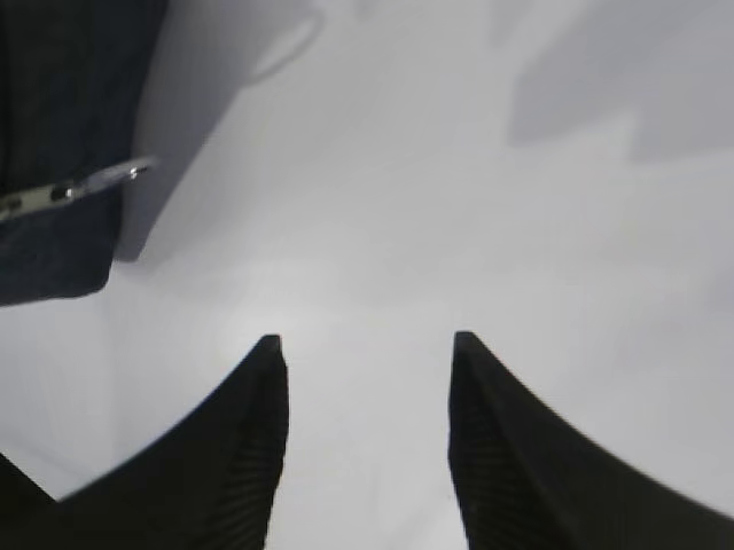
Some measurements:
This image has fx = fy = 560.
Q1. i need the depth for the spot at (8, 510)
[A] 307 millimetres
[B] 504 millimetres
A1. [A] 307 millimetres

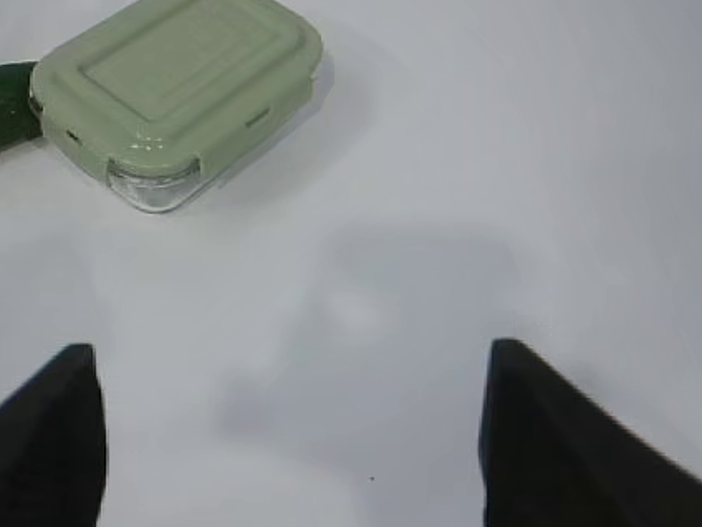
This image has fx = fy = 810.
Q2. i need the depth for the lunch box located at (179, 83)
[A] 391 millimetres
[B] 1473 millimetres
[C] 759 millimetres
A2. [A] 391 millimetres

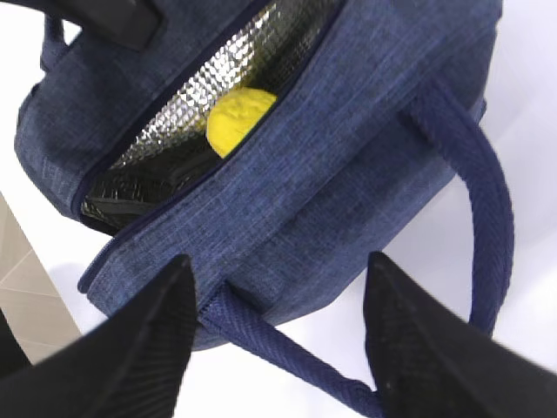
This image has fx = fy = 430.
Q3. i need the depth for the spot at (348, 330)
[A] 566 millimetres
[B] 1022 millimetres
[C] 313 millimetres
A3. [C] 313 millimetres

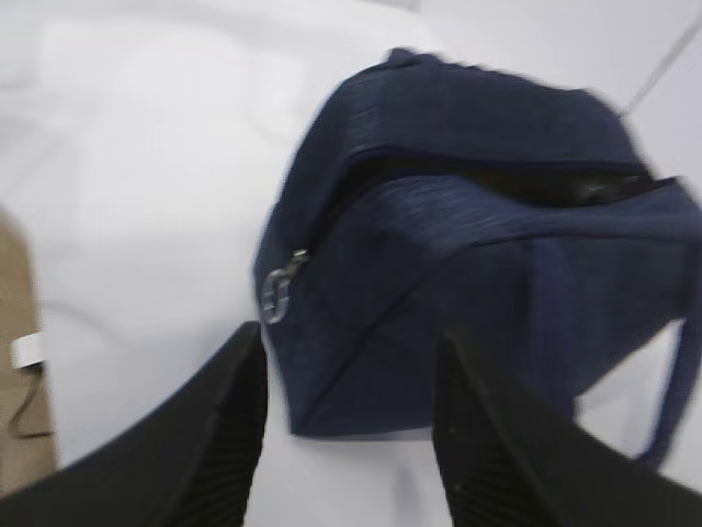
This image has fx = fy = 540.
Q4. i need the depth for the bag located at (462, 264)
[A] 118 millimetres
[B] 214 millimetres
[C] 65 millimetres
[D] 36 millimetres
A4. [B] 214 millimetres

